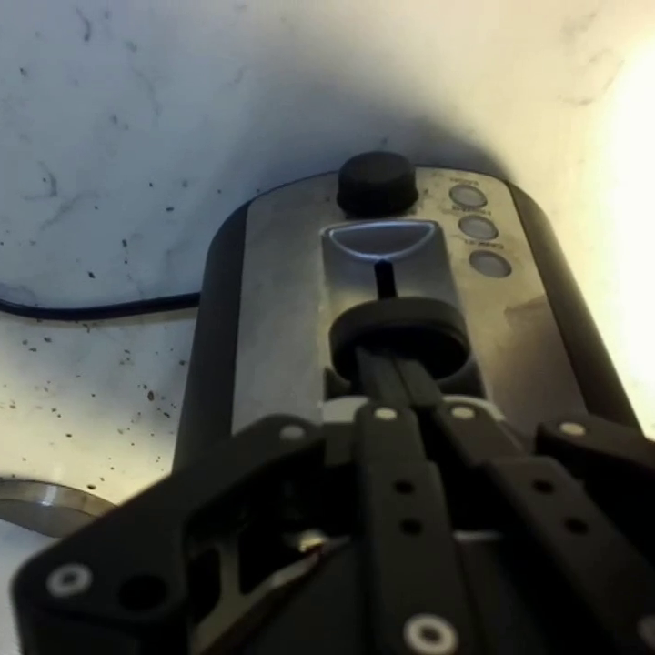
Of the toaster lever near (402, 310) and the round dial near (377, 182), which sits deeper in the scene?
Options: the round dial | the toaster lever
the round dial
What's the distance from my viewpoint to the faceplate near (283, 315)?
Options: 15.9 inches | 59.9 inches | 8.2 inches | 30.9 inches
8.2 inches
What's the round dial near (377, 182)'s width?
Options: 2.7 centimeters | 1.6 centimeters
2.7 centimeters
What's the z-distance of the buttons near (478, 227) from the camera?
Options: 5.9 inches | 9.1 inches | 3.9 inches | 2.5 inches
9.1 inches
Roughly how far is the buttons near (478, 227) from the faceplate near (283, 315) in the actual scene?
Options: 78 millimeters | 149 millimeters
78 millimeters
